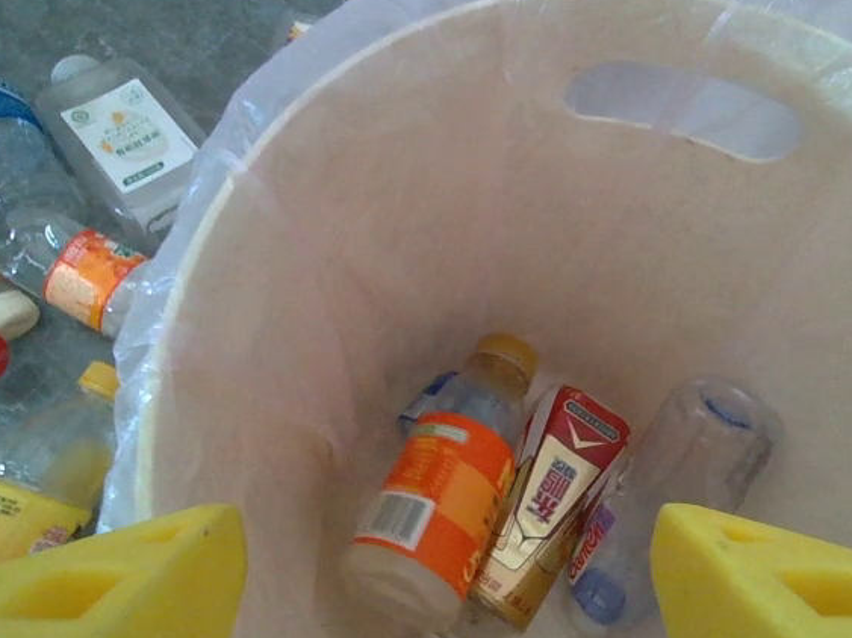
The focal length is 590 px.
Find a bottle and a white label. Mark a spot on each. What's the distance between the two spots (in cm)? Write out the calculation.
Bottle: pixel (34, 498), depth ≈ 31.9 cm
White label: pixel (130, 135), depth ≈ 42.1 cm
Offset in the image plane ≈ 22.8 cm
Depth offset = 42.1 - 31.9 = 10.2 cm
Distance = √(offset in the image plane² + depth offset²) = √(22.8² + 10.2²) = 25.0 cm
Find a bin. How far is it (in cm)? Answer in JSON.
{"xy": [436, 195], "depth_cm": 22.7}
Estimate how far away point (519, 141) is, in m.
0.223
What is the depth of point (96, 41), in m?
0.512
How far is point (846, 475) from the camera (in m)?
0.251
